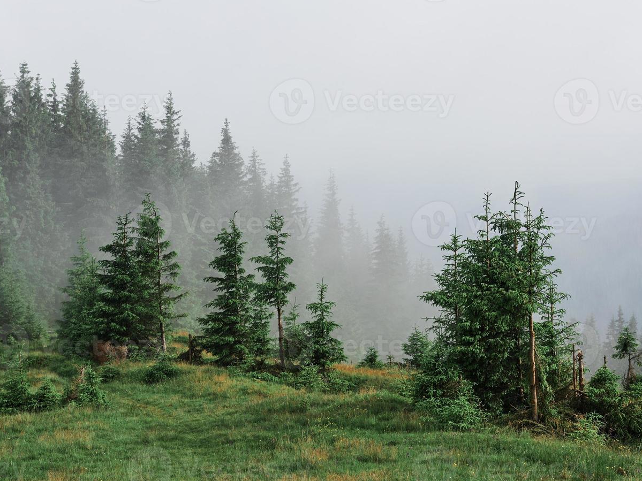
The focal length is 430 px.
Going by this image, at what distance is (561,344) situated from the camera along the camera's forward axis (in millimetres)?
14804

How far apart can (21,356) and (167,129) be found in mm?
47515

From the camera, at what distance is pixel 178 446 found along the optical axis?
13658 millimetres

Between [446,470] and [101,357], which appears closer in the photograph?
[446,470]

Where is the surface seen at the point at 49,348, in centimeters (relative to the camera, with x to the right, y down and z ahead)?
(-2012, 800, 3198)

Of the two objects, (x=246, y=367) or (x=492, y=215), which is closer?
(x=492, y=215)

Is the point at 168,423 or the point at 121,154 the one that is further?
the point at 121,154

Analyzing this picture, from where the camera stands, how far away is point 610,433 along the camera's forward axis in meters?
13.7

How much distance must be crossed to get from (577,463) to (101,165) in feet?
216

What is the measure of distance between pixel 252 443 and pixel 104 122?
238 ft

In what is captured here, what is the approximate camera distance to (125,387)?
21.7m

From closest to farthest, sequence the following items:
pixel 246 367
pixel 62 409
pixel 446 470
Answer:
1. pixel 446 470
2. pixel 62 409
3. pixel 246 367

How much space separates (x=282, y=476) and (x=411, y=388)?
819 centimetres

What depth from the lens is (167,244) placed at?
27482 millimetres

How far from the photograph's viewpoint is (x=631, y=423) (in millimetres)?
13362

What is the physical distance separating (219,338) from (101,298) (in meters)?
8.18

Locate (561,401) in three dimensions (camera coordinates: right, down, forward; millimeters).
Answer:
(8351, 5565, 14586)

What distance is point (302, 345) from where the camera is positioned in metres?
26.1

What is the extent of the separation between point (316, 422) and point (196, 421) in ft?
15.9

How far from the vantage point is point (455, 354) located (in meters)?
14.9

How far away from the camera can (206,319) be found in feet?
84.2

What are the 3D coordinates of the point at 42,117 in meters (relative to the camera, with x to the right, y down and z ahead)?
(-38.15, -16.88, 59.17)

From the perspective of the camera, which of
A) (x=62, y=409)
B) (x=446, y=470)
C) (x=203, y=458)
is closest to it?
(x=446, y=470)
